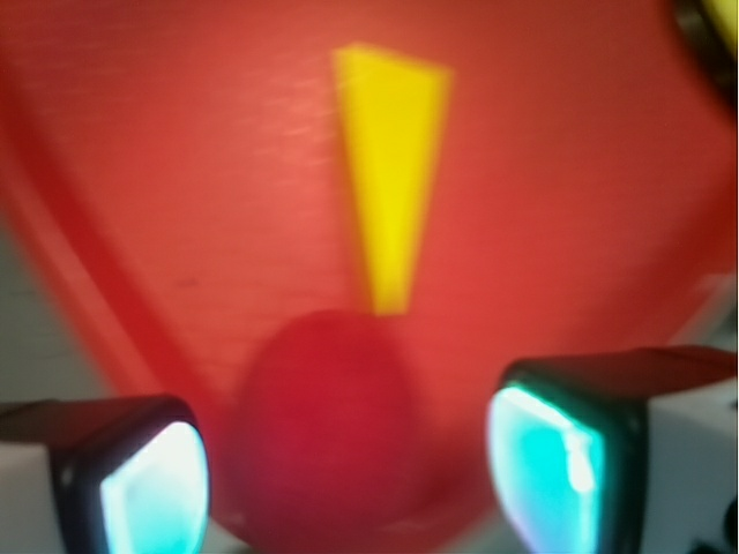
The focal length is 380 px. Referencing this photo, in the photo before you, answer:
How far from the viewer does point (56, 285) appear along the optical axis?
0.340 ft

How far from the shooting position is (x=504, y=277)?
11.8 centimetres

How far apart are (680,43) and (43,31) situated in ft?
0.76

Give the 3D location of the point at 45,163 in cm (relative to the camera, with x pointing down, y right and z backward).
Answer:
(-3.7, -9.4, -11.0)

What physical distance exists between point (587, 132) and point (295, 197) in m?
0.10

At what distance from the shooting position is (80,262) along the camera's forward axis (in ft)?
0.35

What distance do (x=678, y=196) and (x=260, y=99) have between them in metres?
0.15

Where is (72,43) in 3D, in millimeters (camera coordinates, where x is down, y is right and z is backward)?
(-79, -92, -113)

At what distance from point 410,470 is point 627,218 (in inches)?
4.25

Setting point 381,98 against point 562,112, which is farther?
point 562,112

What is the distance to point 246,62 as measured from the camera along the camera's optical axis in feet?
0.38

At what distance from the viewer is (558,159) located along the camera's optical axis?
0.12 m

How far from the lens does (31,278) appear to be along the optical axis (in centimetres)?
10.9

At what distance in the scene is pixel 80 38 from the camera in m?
0.11

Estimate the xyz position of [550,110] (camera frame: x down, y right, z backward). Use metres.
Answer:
(-0.057, 0.066, -0.122)

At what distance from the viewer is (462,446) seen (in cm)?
11.3

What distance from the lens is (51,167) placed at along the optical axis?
11.0cm

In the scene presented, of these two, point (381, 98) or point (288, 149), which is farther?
point (288, 149)

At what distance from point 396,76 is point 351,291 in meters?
0.06

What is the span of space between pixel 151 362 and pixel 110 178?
0.06 meters

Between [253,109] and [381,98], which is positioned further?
[253,109]
